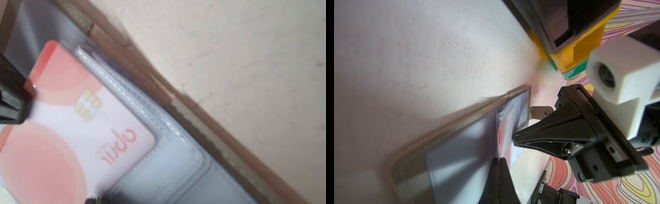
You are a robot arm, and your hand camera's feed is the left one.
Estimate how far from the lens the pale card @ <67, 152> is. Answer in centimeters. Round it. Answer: 9
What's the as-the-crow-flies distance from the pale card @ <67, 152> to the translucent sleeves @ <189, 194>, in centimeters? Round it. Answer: 5
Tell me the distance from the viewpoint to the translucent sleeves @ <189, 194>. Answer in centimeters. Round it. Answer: 8
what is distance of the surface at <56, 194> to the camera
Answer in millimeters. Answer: 100
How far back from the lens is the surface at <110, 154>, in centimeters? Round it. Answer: 9
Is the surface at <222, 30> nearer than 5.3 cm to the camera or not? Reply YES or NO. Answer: NO
